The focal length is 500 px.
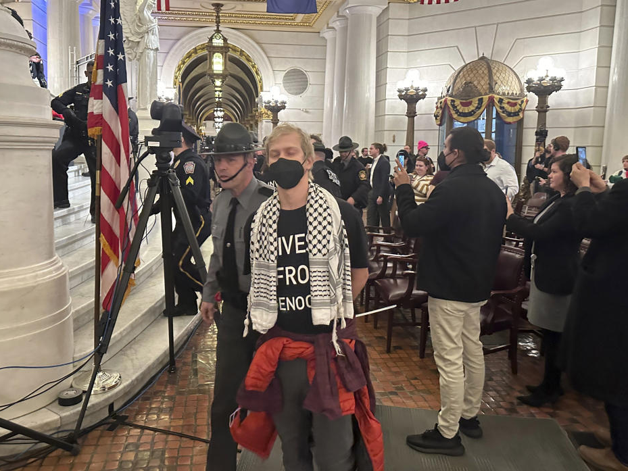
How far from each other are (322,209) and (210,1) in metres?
15.6

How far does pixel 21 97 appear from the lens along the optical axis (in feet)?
9.71

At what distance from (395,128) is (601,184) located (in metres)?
12.0

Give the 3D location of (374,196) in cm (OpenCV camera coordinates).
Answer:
(105, -69, 882)

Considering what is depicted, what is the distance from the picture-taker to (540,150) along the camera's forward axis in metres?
9.56

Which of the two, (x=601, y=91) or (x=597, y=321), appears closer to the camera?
(x=597, y=321)

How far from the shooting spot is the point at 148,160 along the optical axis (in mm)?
9433

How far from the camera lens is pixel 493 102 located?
12208 millimetres

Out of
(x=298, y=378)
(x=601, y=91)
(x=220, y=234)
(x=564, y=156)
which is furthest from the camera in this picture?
(x=601, y=91)

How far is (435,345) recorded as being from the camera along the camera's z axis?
118 inches

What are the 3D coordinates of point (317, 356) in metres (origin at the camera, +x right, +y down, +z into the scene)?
(0.01, 0.48, 1.99)

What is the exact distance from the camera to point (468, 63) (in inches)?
490

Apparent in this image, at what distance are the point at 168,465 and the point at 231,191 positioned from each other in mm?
1617

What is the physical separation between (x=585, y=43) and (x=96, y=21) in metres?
13.3

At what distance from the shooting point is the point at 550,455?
9.94ft

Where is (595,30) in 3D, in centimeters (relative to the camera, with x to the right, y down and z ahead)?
(634, -462, 1134)

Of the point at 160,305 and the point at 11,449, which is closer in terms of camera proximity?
the point at 11,449

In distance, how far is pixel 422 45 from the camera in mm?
14310

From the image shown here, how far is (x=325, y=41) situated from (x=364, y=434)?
18.2 m

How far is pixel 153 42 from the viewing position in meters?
9.83

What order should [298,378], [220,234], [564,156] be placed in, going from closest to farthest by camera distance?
[298,378]
[220,234]
[564,156]

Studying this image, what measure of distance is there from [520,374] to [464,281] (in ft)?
6.12
